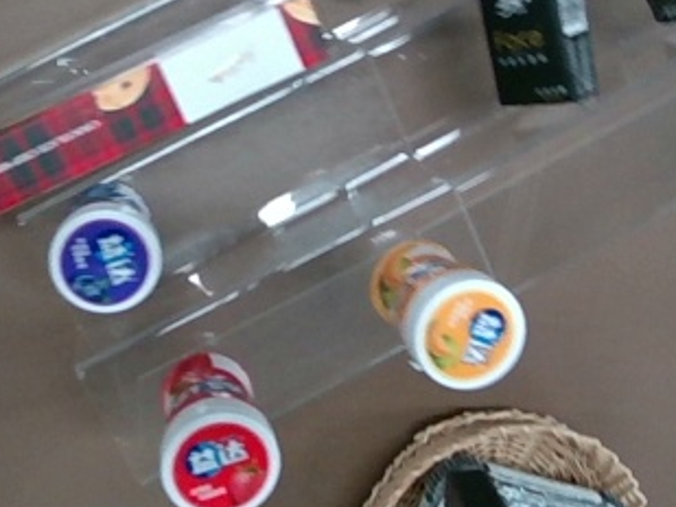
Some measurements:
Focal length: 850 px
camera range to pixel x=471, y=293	40.0 cm.
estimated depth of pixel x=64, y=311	58.7 cm.
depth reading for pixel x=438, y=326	39.9 cm.
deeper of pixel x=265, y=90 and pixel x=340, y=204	Pixel x=340, y=204.
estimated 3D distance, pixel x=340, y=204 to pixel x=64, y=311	21.0 cm.
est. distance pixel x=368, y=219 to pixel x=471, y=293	12.8 cm.
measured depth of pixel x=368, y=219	51.4 cm.
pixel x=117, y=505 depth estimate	63.4 cm.
